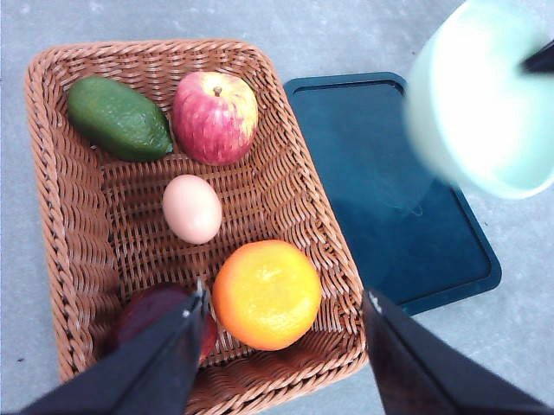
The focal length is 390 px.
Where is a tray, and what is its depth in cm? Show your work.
Position in the image: (420, 248)
Edges: (349, 75), (443, 303)
Size in pixels = sqrt((443 - 349)**2 + (303 - 75)**2) = 247 px
Actual size ~ 27.1 cm
Distance = focal length * actual size / size in pixels = 390 * 27.1 / 247 = 42.8 cm
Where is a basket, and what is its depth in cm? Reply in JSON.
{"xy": [112, 246], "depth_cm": 30.9}
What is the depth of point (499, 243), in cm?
42.3
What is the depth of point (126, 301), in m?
0.294
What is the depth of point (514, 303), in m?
0.396
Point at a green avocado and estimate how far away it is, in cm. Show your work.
Position in the image: (116, 117)
Edges: (104, 149), (136, 91)
Size in pixels = sqrt((136 - 104)**2 + (149 - 91)**2) = 66 px
Actual size ~ 5.2 cm
Distance = focal length * actual size / size in pixels = 390 * 5.2 / 66 = 30.7 cm
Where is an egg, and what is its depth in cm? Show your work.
Position in the image: (191, 205)
Edges: (176, 177), (207, 240)
Size in pixels = sqrt((207 - 176)**2 + (240 - 177)**2) = 70 px
Actual size ~ 5.6 cm
Distance = focal length * actual size / size in pixels = 390 * 5.6 / 70 = 31.2 cm
